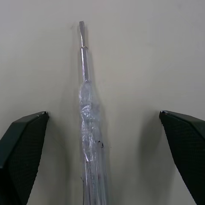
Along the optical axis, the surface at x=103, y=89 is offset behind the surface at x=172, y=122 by 2.1 cm.
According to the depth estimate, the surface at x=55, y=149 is 10.1 cm from the camera.
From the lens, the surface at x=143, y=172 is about 10.1 cm away.
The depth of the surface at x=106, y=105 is 10.7 cm.
